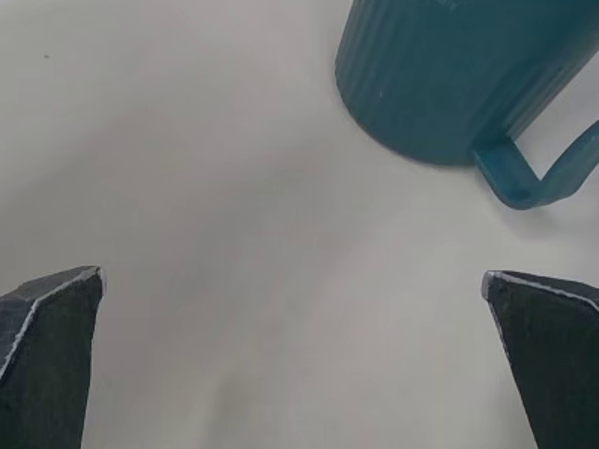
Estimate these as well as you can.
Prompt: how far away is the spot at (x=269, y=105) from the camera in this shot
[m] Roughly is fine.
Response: The spot at (x=269, y=105) sits about 0.21 meters away.

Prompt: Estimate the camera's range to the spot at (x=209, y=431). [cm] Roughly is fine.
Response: Somewhere near 15 centimeters.

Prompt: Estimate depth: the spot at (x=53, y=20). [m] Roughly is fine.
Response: 0.21 meters.

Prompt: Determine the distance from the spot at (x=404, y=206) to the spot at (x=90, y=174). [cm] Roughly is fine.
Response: Best guess: 10 centimeters.

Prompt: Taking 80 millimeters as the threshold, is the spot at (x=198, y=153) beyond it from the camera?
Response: Yes.

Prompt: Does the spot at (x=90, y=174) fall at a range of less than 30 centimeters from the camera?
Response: Yes.

